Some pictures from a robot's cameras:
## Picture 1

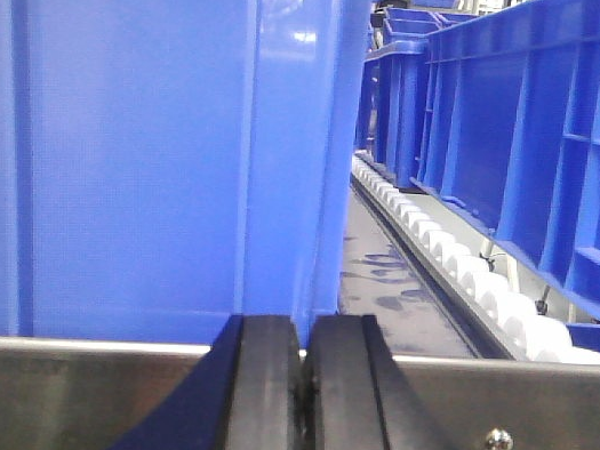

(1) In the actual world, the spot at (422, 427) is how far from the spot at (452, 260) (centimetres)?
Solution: About 32.8 cm.
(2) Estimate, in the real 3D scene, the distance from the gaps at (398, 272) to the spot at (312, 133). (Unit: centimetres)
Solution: Close to 21.2 cm.
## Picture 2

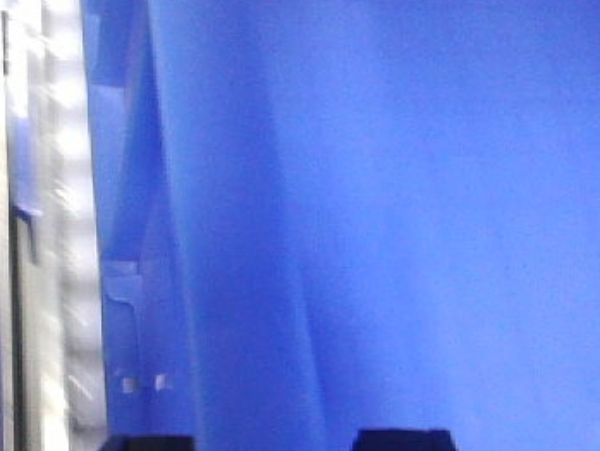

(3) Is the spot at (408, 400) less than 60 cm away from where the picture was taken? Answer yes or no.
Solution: Yes
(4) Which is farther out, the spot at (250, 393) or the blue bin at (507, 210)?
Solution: Looks like the blue bin at (507, 210).
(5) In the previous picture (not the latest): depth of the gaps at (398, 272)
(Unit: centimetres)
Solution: That's 38.5 cm.
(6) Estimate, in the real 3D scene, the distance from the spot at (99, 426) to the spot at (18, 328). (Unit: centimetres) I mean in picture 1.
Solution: approx 4.5 cm
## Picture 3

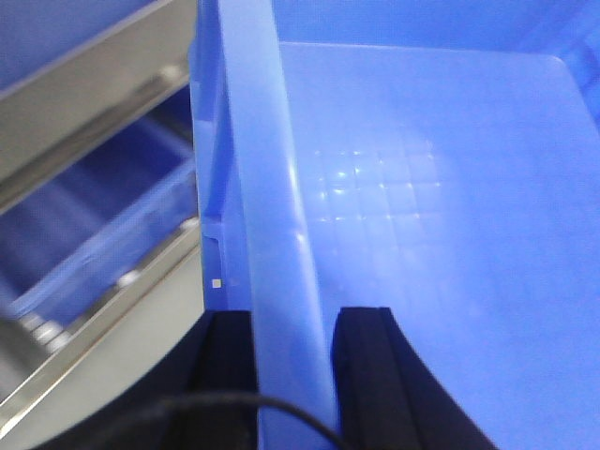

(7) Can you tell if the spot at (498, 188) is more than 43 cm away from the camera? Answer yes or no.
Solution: No
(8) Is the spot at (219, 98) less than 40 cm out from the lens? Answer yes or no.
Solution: Yes
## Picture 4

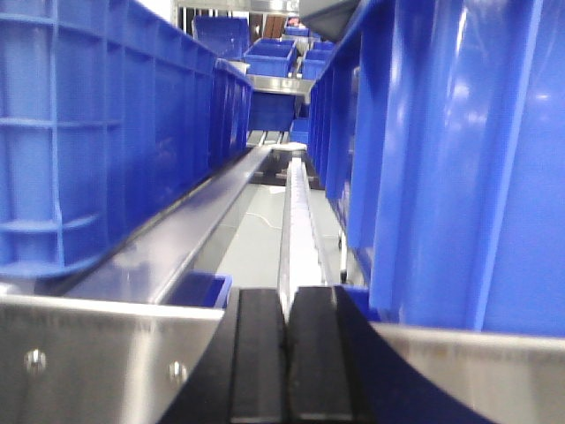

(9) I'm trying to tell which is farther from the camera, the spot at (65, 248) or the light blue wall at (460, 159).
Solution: The spot at (65, 248) is further away.
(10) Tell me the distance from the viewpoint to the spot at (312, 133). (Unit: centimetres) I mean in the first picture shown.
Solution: It's about 19.2 cm away.
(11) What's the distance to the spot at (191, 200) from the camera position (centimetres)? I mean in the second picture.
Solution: About 9.1 cm.
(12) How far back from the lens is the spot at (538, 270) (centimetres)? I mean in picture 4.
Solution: It's about 19.0 cm away.
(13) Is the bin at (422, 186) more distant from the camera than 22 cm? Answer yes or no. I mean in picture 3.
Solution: Yes
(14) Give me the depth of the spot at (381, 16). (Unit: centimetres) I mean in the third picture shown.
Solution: Roughly 35.5 cm.
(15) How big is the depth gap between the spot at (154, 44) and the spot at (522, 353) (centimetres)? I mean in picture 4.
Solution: Approximately 13.9 cm.
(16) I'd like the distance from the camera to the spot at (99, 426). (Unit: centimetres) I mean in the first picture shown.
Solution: Approximately 20.6 cm.
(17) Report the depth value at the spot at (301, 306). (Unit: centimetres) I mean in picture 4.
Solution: Estimated at 10.1 cm.
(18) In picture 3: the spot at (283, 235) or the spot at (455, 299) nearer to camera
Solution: It looks like the spot at (283, 235) is nearer.
